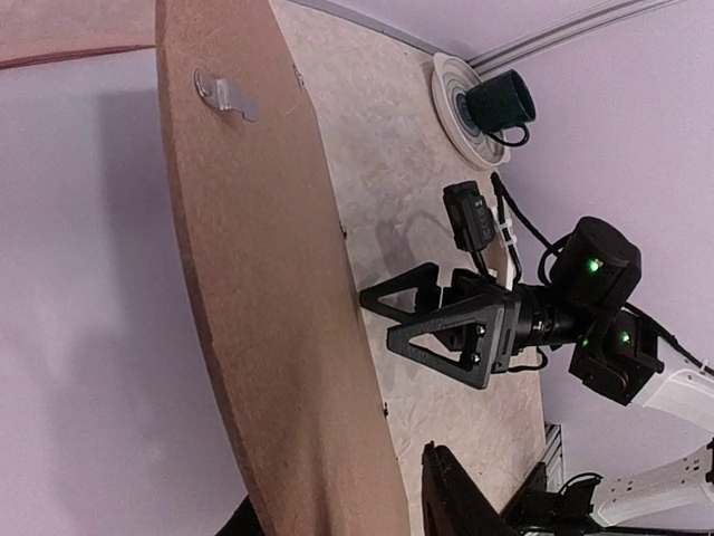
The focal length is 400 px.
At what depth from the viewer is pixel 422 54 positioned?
526 millimetres

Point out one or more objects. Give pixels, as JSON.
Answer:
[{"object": "metal clip", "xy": [223, 95]}]

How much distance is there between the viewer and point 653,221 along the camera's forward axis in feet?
1.728

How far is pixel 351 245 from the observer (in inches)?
14.33

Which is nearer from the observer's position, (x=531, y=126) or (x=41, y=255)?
(x=41, y=255)

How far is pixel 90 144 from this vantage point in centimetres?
21.0

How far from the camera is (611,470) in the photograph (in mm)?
613

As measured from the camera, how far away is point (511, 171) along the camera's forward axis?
701mm

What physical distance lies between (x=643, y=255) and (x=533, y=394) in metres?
0.307

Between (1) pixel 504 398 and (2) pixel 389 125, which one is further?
(1) pixel 504 398

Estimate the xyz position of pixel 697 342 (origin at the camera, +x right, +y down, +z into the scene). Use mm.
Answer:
(575, 124, 484)

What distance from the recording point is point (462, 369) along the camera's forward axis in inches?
10.53

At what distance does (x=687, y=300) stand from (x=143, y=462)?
2.458ft

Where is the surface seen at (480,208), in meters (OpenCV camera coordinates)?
(0.093, -0.046, 0.289)

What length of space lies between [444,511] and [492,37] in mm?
719

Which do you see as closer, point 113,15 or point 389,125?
point 113,15

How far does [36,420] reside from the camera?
0.163 meters

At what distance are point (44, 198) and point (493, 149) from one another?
0.609m
